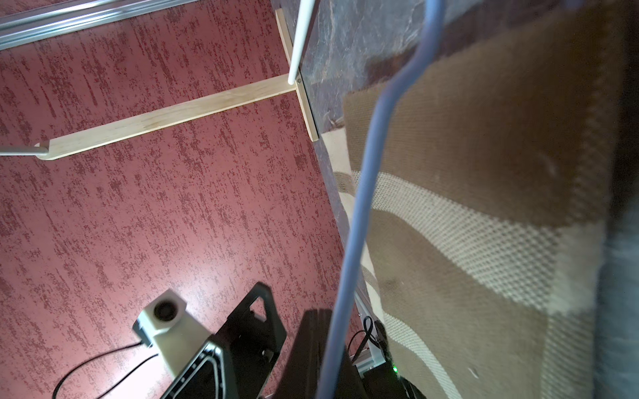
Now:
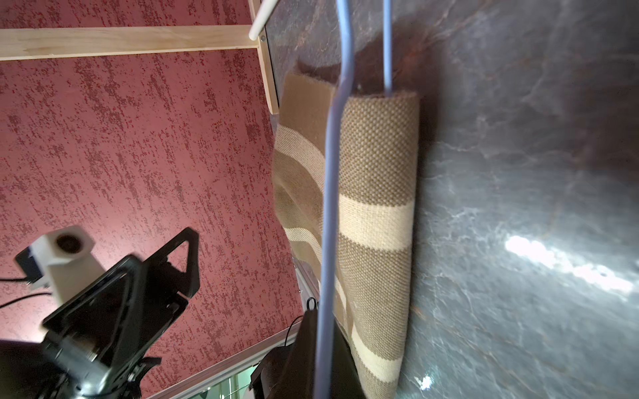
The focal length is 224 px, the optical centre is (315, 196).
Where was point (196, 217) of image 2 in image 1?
[258, 242]
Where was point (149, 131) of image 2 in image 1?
[220, 173]
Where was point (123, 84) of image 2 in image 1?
[202, 140]
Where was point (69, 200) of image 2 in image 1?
[168, 233]
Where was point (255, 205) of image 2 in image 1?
[308, 228]
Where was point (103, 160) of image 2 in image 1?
[190, 200]
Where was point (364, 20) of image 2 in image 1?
[361, 43]
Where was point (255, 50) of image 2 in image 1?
[295, 92]
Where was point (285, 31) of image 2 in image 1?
[314, 70]
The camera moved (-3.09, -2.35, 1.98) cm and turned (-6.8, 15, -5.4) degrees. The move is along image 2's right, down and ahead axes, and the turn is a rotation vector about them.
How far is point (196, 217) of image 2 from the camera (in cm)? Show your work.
Same point in image 1: (258, 242)
Lens distortion: small
With the camera's turn undone = (258, 242) rotated by (6.8, -15, 5.4) degrees = (188, 209)
Disparity in x = 188 − 196 = -8 px, too small to triangulate
Depth ≈ 53.8 cm
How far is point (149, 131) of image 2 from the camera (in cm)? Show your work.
Same point in image 1: (220, 173)
Lens distortion: small
With the camera's turn undone = (220, 173) rotated by (6.8, -15, 5.4) degrees = (141, 125)
Disparity in x = 141 − 149 = -8 px, too small to triangulate
Depth ≈ 45.7 cm
